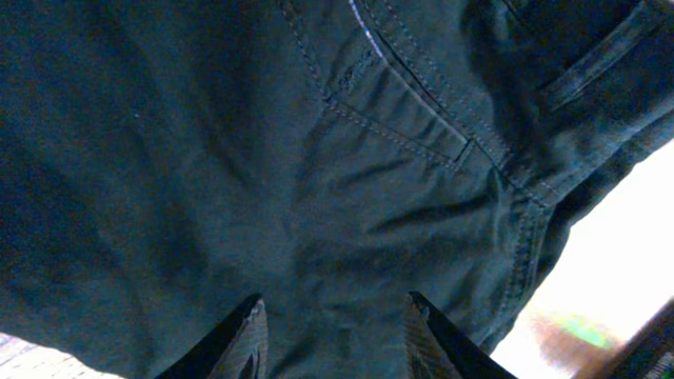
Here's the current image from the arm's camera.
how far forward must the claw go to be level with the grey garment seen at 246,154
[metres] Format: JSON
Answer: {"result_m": 0.063}
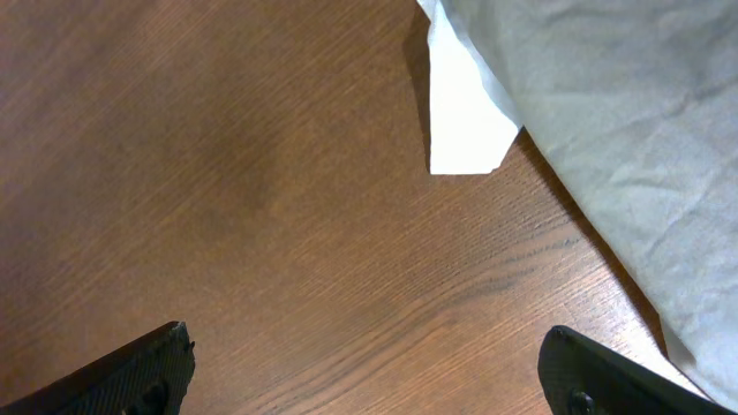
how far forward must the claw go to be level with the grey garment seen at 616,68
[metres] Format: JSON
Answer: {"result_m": 0.147}
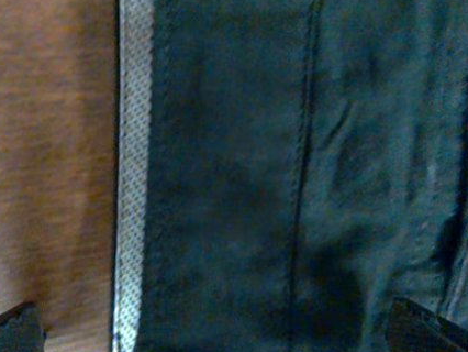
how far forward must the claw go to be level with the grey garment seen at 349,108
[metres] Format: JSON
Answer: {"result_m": 0.052}
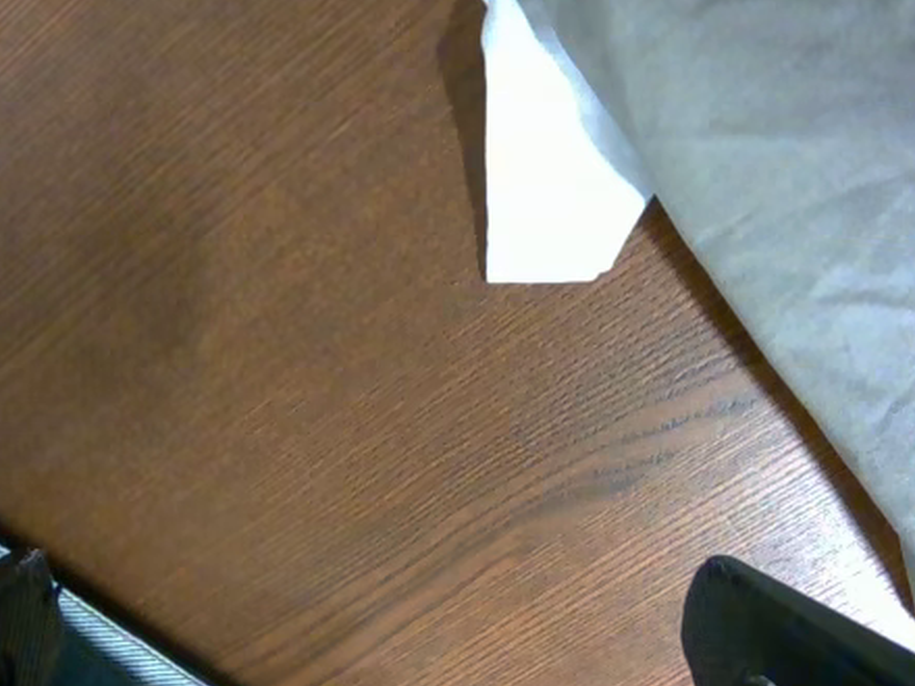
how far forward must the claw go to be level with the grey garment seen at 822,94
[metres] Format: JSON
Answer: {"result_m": 0.147}
